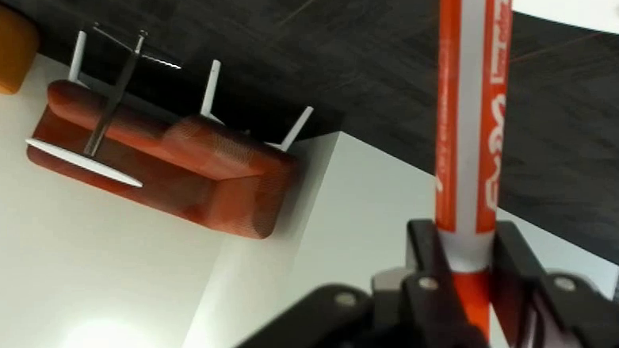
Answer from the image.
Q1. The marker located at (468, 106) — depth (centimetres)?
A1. Around 14.3 cm

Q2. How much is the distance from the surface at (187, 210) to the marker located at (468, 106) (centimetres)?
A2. Around 474.1 cm

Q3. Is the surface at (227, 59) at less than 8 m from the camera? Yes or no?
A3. Yes

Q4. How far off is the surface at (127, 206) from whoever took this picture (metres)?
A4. Around 4.729 m

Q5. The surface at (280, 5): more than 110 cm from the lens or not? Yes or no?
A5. Yes

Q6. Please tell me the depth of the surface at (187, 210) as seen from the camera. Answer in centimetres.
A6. Around 476.4 cm

